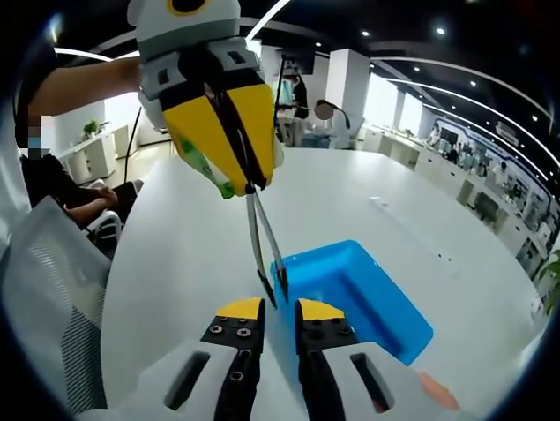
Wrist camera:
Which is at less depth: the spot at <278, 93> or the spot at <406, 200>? The spot at <406, 200>
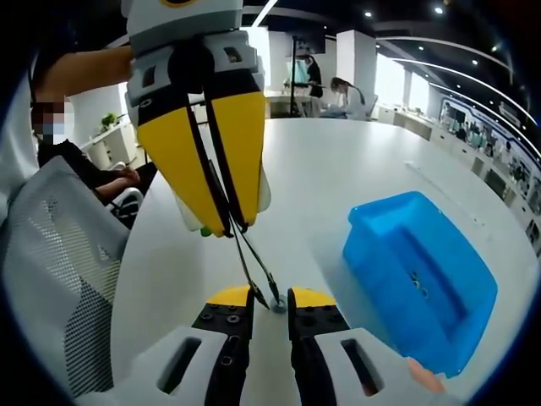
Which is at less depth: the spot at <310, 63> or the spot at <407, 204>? The spot at <407, 204>
